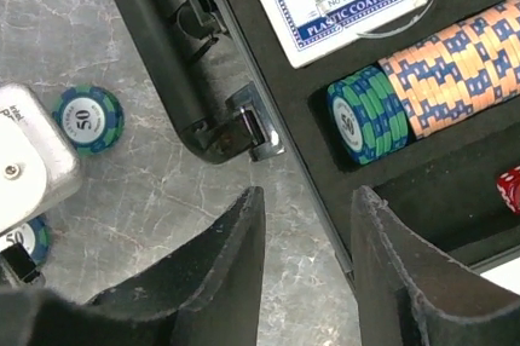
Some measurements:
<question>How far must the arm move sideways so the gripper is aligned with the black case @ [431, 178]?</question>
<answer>2.4 in to the right</answer>
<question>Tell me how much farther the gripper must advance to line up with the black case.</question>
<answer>approximately 2.6 in</answer>
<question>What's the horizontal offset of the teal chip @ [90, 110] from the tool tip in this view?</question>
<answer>5.0 in to the left</answer>
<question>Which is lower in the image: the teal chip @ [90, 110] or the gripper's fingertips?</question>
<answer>the gripper's fingertips</answer>
